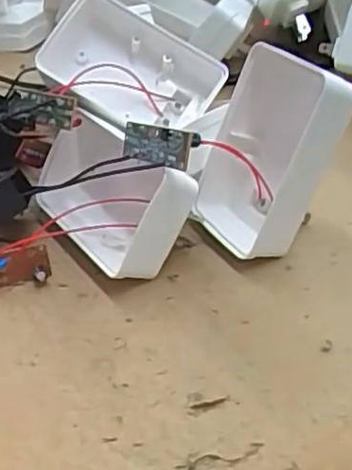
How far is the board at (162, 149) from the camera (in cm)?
27.4
